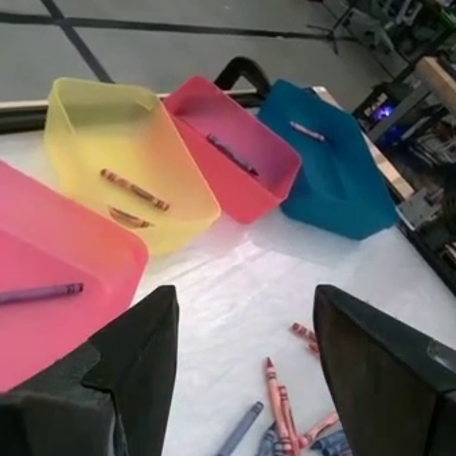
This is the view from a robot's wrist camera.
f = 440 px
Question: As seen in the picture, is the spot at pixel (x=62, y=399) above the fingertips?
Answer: No

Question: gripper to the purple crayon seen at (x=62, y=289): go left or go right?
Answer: Left

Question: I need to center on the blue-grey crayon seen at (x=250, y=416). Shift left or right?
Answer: Right

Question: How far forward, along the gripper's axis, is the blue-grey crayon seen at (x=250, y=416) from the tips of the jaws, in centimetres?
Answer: 23.0 centimetres

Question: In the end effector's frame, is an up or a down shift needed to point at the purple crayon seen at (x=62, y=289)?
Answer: Down

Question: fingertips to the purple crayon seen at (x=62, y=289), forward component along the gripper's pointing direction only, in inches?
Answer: 9.5 inches

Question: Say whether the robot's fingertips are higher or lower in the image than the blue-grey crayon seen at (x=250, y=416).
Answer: Higher

